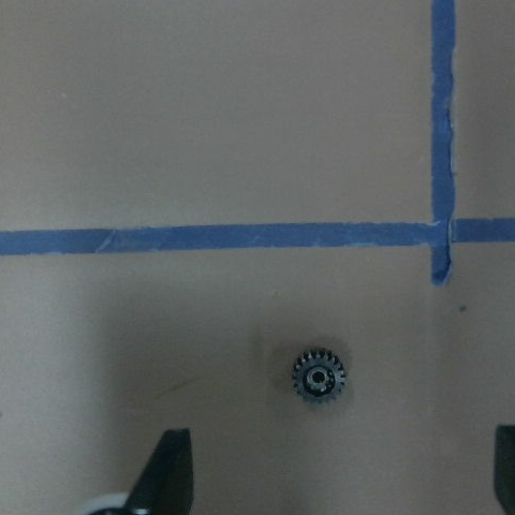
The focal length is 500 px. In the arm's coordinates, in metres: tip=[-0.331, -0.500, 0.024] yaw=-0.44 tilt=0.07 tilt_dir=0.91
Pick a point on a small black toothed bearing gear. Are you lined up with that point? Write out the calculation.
Small black toothed bearing gear: at (318, 369)
Going straight down, the gripper lands at: (330, 391)
Offset right in the image: about -0.005 m
Offset up in the image: about 0.010 m
Image right, in the arm's axes = (cos(yaw), sin(yaw)) = (cos(-0.44), sin(-0.44)) = (0.905, -0.426)
Image up, in the arm's axes = (-sin(yaw), cos(yaw)) = (0.426, 0.905)
Move = offset right * image right + offset up * image up = -0.005 * (0.905, -0.426) + 0.010 * (0.426, 0.905) = (0.000, 0.011) m
New position = tip + move = (-0.331, -0.500) + (0.000, 0.011) = (-0.331, -0.489) m
Length of the move = sqrt(0.000^2 + 0.011^2) = 0.011 m
Lined up (within 0.02 m)? 0.011 < 0.02, so yes
